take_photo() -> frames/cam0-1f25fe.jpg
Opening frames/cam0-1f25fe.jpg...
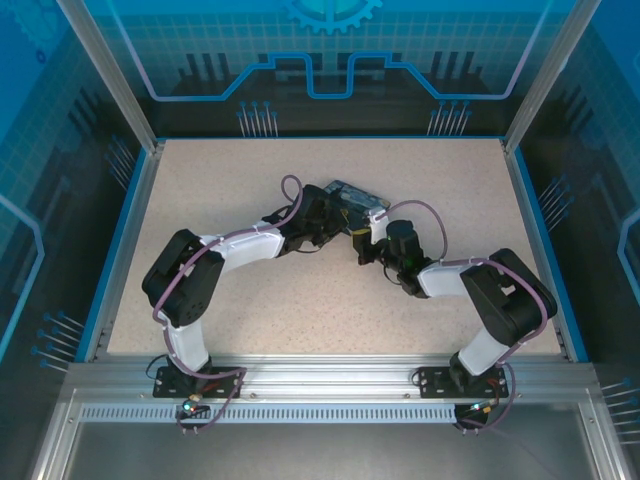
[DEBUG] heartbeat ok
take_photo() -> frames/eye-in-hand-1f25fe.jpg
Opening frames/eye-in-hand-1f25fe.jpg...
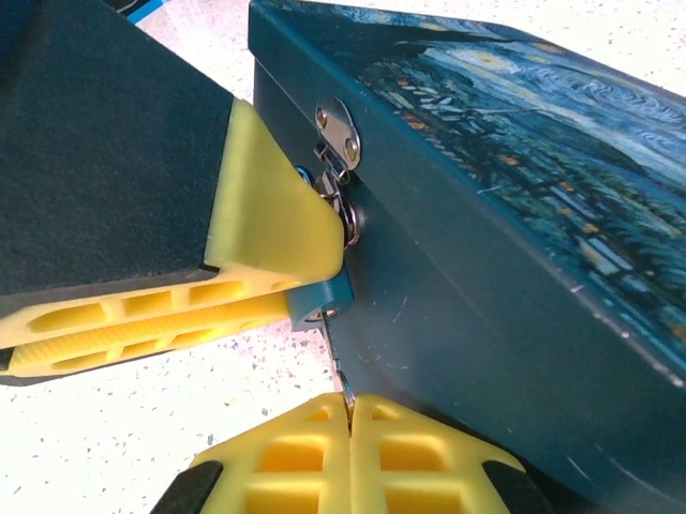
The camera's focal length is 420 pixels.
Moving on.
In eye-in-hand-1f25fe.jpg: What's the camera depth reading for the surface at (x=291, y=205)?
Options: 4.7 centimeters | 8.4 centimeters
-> 8.4 centimeters
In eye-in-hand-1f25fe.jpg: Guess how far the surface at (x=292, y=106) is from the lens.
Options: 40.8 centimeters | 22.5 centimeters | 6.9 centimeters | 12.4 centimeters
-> 12.4 centimeters
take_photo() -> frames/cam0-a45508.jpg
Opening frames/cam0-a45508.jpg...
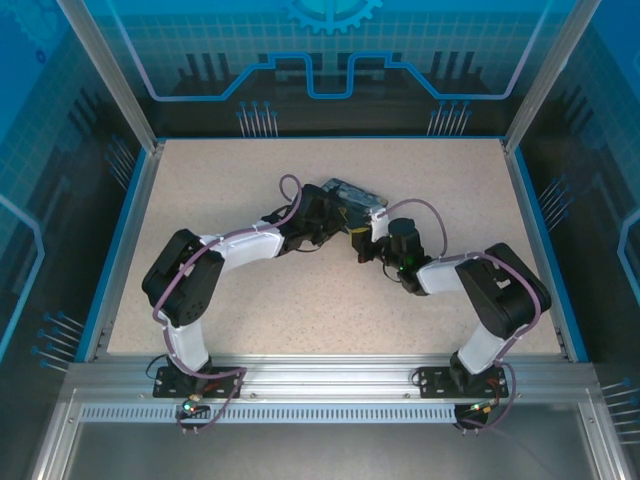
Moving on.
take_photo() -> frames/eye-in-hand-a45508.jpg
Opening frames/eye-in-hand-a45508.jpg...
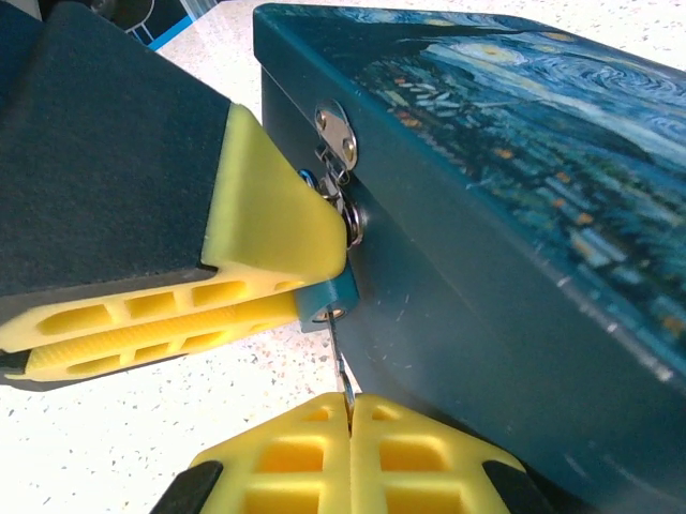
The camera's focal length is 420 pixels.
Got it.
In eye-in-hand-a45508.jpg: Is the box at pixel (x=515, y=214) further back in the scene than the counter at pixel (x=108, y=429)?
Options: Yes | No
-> No
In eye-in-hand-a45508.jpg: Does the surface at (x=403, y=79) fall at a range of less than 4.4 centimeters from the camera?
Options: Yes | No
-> No
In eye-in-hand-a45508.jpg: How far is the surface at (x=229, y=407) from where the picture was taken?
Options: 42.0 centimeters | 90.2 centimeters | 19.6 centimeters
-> 19.6 centimeters
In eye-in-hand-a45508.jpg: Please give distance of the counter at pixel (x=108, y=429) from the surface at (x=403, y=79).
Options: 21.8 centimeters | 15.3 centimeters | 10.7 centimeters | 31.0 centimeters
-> 21.8 centimeters
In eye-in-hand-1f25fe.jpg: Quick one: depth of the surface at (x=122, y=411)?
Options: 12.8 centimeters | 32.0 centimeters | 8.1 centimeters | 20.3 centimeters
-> 20.3 centimeters
